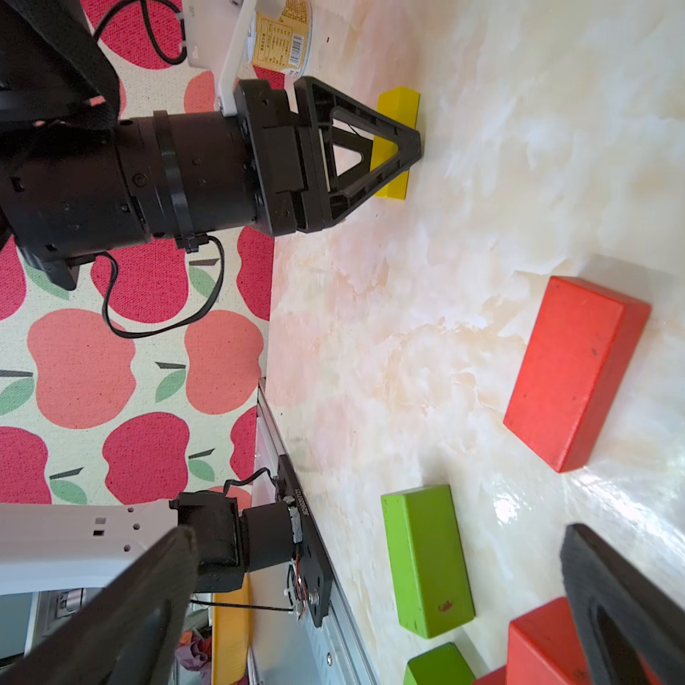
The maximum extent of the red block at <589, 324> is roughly 60 millimetres.
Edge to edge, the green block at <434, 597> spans 38 millimetres.
